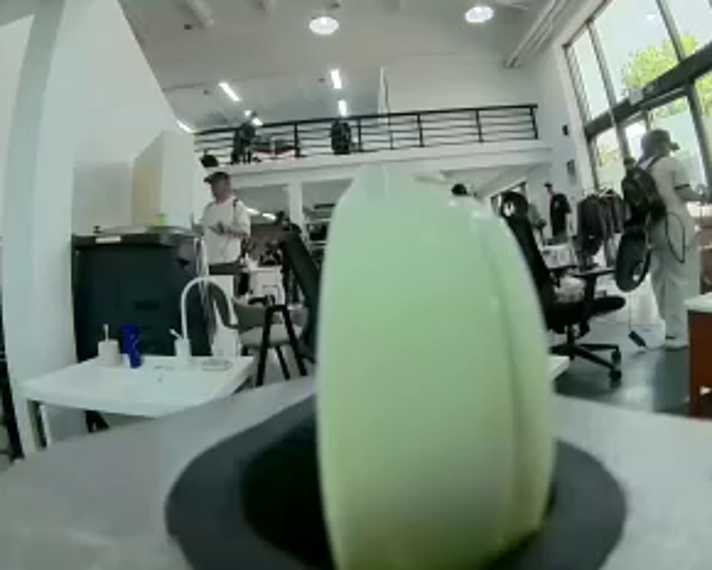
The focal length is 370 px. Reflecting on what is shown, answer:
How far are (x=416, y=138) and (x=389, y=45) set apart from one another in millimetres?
1971

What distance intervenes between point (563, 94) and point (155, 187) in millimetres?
6686

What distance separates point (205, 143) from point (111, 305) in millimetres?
6480

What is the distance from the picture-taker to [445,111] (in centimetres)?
655.5

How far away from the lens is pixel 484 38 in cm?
609.1

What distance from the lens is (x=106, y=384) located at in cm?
116.4

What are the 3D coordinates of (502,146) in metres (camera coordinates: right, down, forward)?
(2.925, -2.643, 6.633)

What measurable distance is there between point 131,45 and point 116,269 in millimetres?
2826

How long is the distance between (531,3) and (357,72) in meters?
3.570

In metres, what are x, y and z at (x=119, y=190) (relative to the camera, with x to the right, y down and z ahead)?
(-2.145, -0.743, 2.953)

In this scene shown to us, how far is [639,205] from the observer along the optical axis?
6.920ft

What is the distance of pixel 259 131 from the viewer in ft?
22.189

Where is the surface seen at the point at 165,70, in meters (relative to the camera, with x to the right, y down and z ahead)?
(-3.991, -4.148, 6.196)

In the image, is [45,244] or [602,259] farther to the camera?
[602,259]

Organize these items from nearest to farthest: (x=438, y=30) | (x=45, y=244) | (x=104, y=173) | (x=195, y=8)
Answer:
1. (x=45, y=244)
2. (x=104, y=173)
3. (x=195, y=8)
4. (x=438, y=30)

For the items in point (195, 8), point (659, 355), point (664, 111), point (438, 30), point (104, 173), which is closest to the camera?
point (659, 355)

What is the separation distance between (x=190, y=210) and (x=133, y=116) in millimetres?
1454

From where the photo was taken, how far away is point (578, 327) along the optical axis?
2.103 meters

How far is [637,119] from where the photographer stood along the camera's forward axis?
14.229 feet

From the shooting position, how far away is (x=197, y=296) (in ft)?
6.224

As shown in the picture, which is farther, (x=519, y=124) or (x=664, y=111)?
(x=519, y=124)

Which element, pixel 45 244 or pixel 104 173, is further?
pixel 104 173

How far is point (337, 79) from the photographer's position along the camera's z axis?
20.974 feet
